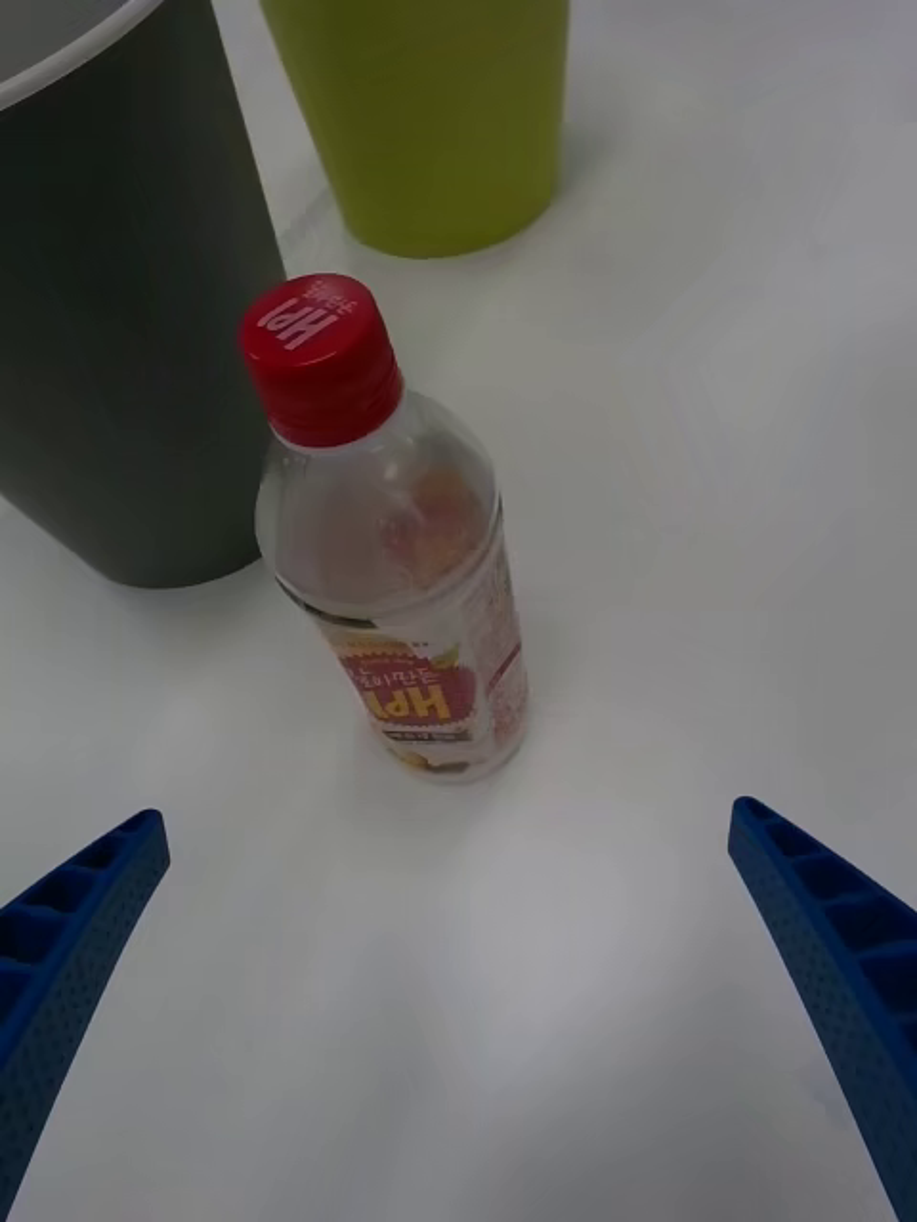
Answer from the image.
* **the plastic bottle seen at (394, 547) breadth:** 6.4cm
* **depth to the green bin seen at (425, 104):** 40.6cm
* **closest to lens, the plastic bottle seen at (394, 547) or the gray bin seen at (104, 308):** the plastic bottle
